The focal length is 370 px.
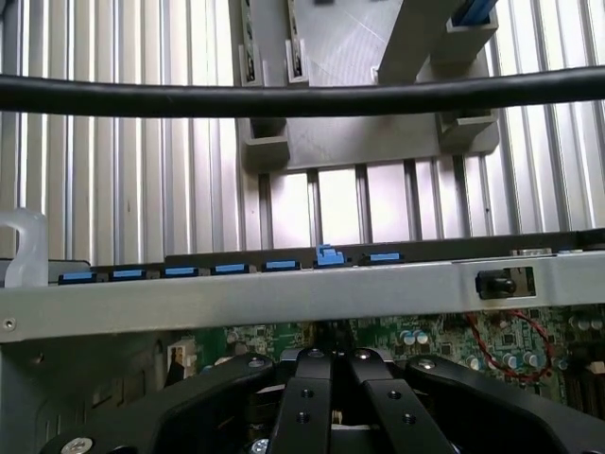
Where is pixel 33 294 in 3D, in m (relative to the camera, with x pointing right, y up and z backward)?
(-0.089, -0.021, -0.122)

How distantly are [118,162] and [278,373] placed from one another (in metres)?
0.258

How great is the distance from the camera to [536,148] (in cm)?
30.3

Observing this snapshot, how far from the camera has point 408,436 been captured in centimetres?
7.2

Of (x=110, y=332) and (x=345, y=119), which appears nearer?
(x=110, y=332)

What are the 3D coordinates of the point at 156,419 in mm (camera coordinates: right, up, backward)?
(-32, -41, -80)

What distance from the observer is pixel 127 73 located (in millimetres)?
309

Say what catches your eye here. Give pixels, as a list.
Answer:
- black cable [285, 95]

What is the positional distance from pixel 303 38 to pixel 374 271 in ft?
0.834

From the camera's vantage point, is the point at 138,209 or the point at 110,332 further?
the point at 138,209

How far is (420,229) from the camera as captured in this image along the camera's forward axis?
29.6 cm

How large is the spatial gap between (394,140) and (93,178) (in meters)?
0.247

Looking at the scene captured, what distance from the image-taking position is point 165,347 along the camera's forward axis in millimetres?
268

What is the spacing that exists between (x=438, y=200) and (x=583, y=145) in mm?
131

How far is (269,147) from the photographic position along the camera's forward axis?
0.878 ft

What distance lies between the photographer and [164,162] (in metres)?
0.303

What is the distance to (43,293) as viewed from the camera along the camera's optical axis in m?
0.122

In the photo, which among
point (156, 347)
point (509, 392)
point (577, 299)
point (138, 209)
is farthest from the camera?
point (138, 209)
